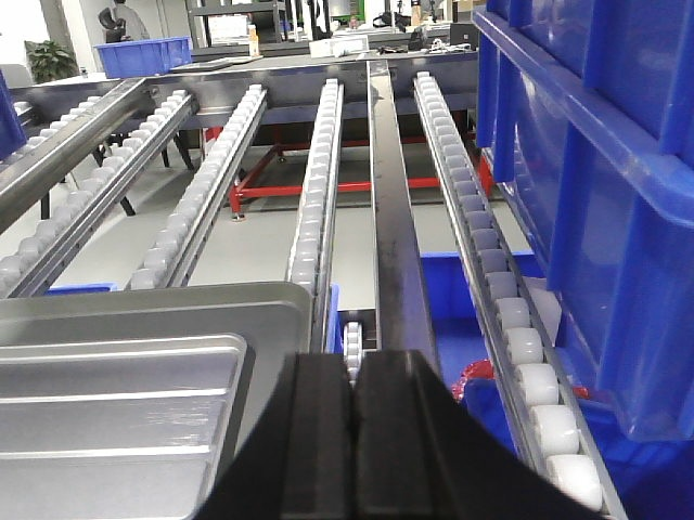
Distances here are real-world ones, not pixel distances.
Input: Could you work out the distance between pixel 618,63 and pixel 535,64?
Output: 91 mm
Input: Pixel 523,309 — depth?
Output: 401 mm
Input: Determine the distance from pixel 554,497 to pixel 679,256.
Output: 217 mm
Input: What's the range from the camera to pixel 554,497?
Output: 67 mm
